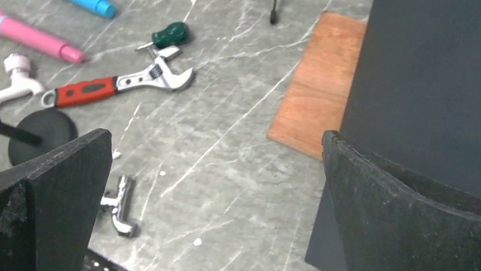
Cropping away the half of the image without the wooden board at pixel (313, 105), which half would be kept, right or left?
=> right
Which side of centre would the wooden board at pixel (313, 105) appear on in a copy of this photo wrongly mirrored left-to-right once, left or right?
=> left
